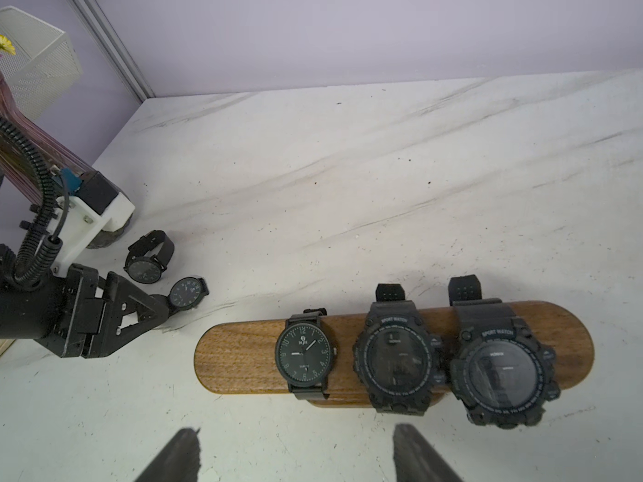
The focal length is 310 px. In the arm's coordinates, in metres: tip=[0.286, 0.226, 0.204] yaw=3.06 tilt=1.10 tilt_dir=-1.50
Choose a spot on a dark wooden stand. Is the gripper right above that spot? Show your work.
Dark wooden stand: pixel (238, 359)
Spot straight below the gripper: (362, 479)
Offset right in the picture ≈ -0.073 m
Offset up in the picture ≈ 0.066 m
Picture right, in the arm's axes = (cos(yaw), sin(yaw)) = (cos(3.06), sin(3.06)) = (-0.997, 0.082)
Picture up, in the arm's axes = (-sin(yaw), cos(yaw)) = (-0.082, -0.997)
Move = offset right × picture right + offset up × picture up = -0.073 × (-0.997, 0.082) + 0.066 × (-0.082, -0.997) = (0.067, -0.072) m
Goal = tip + move = (0.286, 0.226) + (0.067, -0.072) = (0.353, 0.154) m
Distance to move = √(0.067² + (-0.072)²) = 0.098 m
Lined up (within 0.02 m)? 0.098 ≥ 0.02, so no
